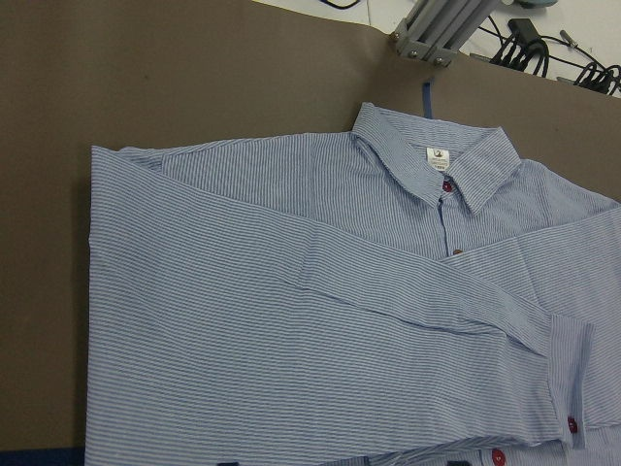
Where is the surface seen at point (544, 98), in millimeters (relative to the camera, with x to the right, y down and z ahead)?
(288, -169, 556)

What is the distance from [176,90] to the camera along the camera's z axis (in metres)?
0.381

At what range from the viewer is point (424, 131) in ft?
1.502

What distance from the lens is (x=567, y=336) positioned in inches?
16.53

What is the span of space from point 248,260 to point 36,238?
144 mm

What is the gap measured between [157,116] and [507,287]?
0.346 meters

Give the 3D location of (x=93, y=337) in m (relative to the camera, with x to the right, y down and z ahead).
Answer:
(-0.139, 0.065, 0.289)

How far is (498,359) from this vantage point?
0.381 meters

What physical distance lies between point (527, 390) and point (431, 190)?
192 millimetres

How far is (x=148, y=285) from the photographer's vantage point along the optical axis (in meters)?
0.314

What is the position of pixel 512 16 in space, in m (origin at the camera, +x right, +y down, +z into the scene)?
(0.350, -0.380, 0.782)

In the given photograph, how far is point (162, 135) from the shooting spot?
362mm

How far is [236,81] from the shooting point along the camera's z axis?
1.329ft

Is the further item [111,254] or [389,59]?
[389,59]

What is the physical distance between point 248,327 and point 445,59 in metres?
0.363

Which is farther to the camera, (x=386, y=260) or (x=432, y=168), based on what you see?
(x=432, y=168)

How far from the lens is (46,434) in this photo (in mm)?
265

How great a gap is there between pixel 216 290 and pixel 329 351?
3.77 inches

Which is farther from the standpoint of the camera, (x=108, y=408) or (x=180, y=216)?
(x=180, y=216)

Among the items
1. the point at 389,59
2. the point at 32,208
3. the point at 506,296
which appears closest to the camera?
the point at 32,208

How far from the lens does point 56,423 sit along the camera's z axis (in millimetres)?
269

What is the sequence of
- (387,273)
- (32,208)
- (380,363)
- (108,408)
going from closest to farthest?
1. (108,408)
2. (32,208)
3. (380,363)
4. (387,273)

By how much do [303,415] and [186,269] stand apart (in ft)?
0.435
